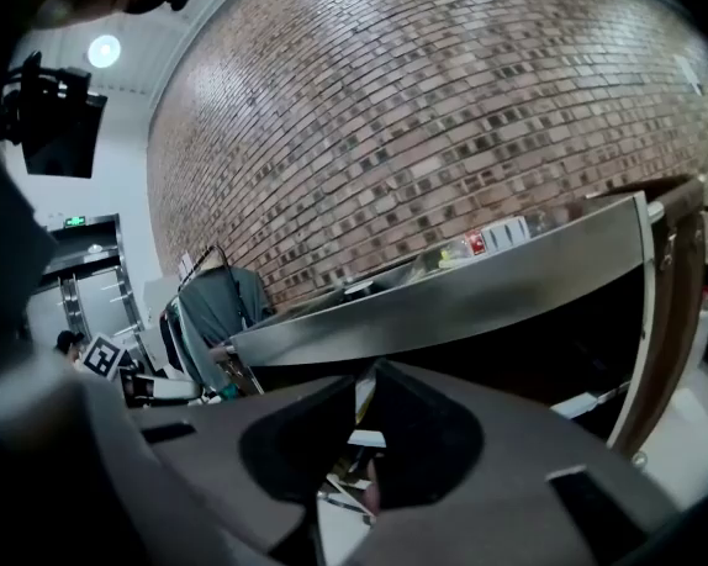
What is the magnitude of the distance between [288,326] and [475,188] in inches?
27.20

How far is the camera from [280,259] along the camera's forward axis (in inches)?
37.43

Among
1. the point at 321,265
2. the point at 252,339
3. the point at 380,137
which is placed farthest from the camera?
the point at 321,265

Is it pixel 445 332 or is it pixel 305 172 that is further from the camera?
pixel 305 172

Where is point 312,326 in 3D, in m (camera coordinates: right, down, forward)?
(-0.061, 0.064, 0.270)

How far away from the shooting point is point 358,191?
0.688 meters

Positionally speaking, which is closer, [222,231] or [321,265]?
[321,265]

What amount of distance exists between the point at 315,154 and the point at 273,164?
0.878ft

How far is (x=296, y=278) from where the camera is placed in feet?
3.069

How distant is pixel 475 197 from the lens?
0.526 meters

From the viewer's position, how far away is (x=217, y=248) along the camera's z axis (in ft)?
2.762

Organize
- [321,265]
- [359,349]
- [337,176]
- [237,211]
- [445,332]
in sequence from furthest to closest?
1. [237,211]
2. [321,265]
3. [337,176]
4. [359,349]
5. [445,332]

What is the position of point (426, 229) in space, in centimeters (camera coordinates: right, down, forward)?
(26.1, -19.2, 62.8)

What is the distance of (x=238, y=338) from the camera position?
1.240 feet

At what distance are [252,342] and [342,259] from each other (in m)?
0.522

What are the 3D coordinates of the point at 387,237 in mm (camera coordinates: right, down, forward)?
(130, -176, 692)

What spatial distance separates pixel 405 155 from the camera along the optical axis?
0.578 m

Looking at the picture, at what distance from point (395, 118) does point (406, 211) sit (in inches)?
14.60

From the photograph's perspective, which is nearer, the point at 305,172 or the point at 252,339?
the point at 252,339

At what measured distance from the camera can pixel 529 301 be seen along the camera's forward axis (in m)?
0.145

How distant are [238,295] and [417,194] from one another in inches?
35.95

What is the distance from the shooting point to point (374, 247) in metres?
0.726

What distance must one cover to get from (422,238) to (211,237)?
146.8 centimetres
